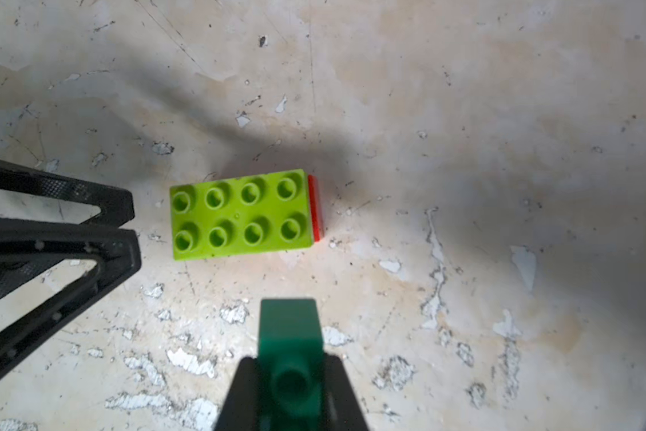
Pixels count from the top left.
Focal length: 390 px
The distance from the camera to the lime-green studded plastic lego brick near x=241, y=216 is 164mm.
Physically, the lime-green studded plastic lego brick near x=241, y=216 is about 62mm in length.
